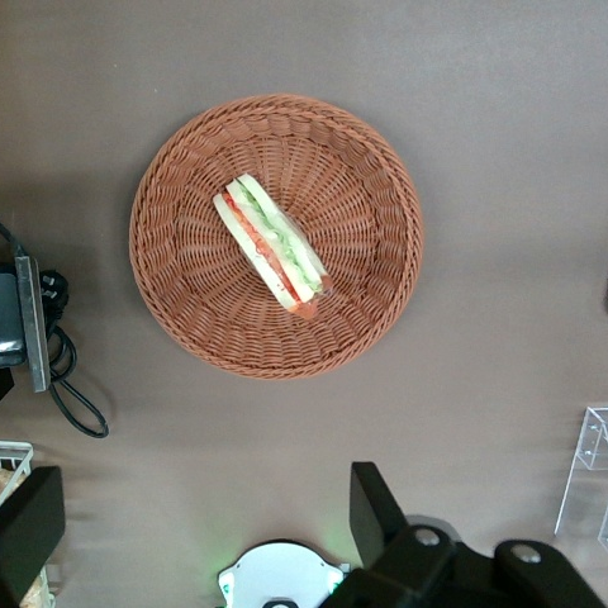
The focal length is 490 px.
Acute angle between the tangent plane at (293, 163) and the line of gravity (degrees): 83
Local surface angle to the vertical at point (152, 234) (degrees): 30
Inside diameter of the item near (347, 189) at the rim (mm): 275
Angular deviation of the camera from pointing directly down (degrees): 23
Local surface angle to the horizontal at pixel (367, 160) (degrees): 64
